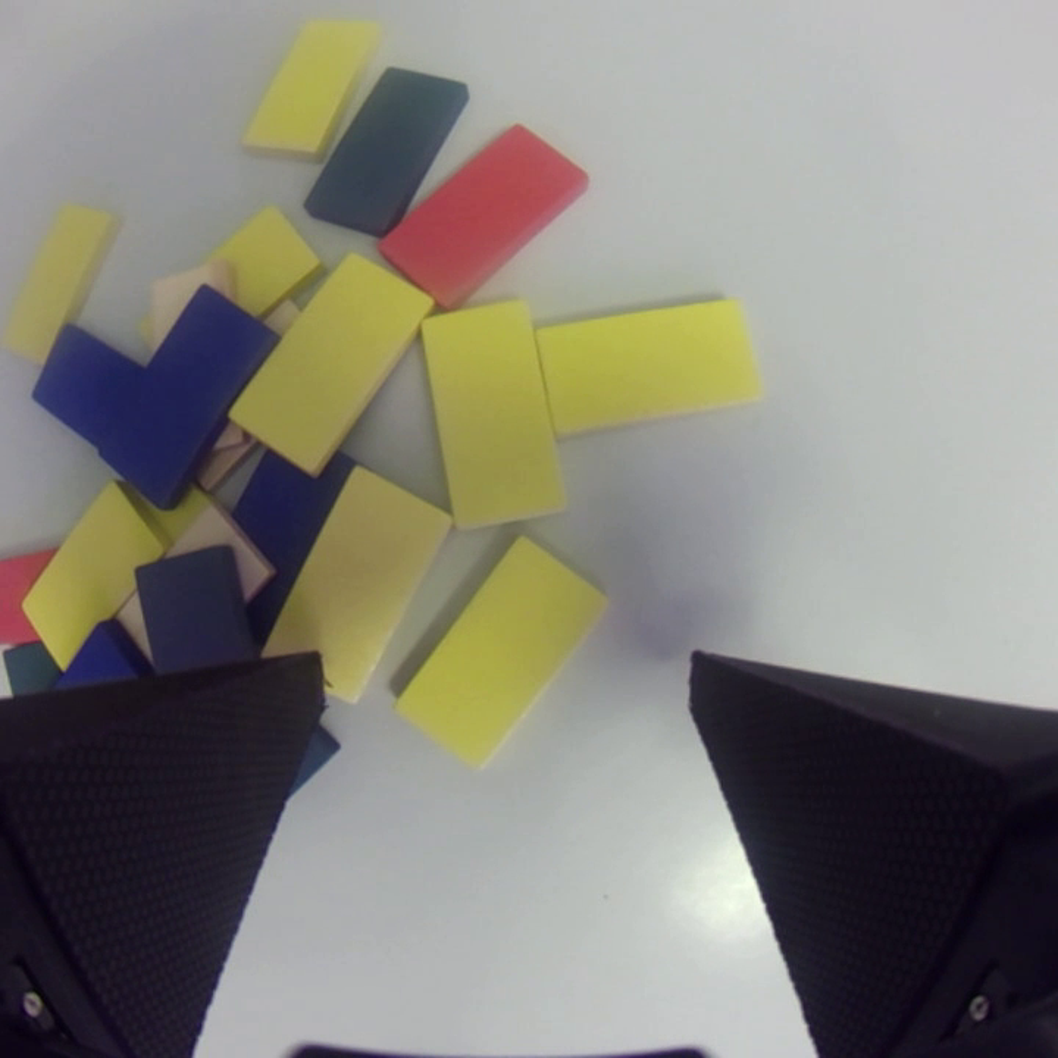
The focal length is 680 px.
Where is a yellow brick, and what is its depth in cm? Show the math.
Pixel: (531, 614)
Endpoints: (435, 741), (566, 567)
Span in the image = √((566 − 435)² + (741 − 567)²) = 218 px
Physical span ≈ 4.2 cm
Depth = focal length × physical span / span in the image = 680 × 4.2 / 218 = 13.1 cm
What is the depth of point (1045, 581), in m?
0.121
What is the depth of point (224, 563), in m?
0.117
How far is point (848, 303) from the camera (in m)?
0.128
